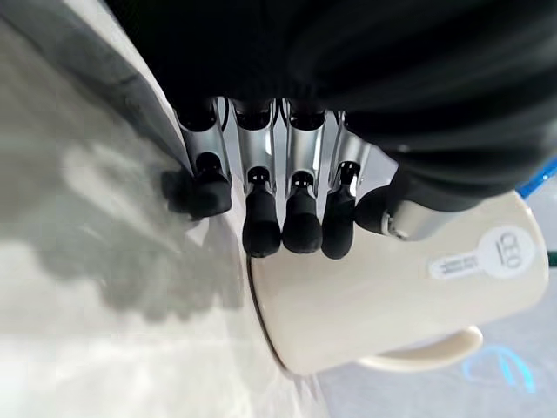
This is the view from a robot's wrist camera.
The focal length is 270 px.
Find the difference in distance from the camera, the surface at 490,291 versus the surface at 421,232. No need to be exact.
=> 7 cm
The surface at 537,273 closer than the surface at 188,352?
=> No
Taking depth into account, what's the distance between the surface at 421,232 and the surface at 250,292? No need to be exact.
=> 12 cm
Give the depth of the surface at 226,316 relative to the camera. No need to be exact.
=> 13 cm
depth from camera for the surface at 120,205
No need to be exact.
=> 8 cm
